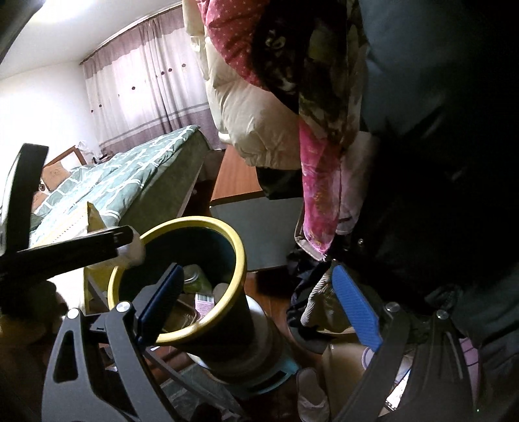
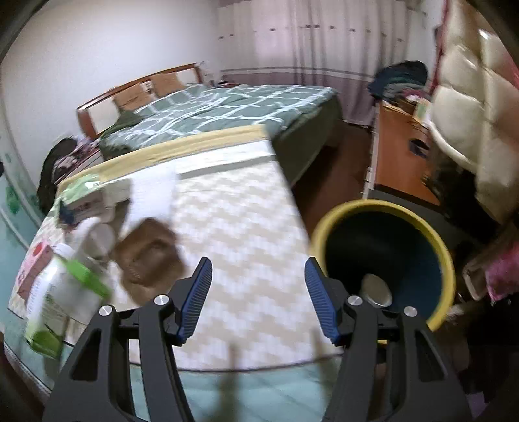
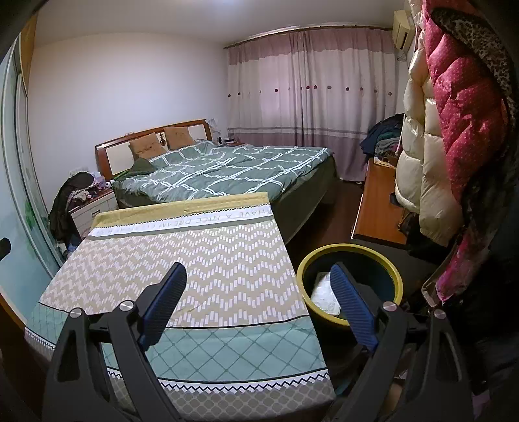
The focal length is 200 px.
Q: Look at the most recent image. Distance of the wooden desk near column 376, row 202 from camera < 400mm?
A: No.
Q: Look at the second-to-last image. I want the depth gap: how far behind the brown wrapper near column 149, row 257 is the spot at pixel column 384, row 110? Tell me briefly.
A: Close to 992mm.
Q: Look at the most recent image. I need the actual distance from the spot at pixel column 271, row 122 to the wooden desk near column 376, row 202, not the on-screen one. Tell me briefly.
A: Looks like 2693mm.
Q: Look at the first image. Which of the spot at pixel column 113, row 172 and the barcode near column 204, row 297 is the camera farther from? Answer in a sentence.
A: The spot at pixel column 113, row 172 is the more distant one.
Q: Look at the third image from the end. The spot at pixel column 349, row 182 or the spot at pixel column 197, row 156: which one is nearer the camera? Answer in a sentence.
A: I'd say the spot at pixel column 349, row 182.
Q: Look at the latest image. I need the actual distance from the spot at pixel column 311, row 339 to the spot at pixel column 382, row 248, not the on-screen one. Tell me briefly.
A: About 595mm.
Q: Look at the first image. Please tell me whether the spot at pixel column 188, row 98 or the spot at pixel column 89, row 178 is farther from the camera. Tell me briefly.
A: The spot at pixel column 188, row 98, by depth.
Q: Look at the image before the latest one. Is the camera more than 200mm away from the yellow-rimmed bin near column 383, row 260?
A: Yes.
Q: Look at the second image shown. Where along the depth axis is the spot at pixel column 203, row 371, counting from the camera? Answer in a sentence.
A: It's roughly 114mm from the lens.
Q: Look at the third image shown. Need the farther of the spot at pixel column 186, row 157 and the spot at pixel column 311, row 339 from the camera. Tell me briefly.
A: The spot at pixel column 186, row 157, I'd say.
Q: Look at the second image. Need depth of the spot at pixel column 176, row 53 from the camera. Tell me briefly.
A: 2029mm or so.
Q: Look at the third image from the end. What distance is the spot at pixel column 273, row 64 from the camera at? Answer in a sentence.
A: The camera is 137mm from the spot at pixel column 273, row 64.
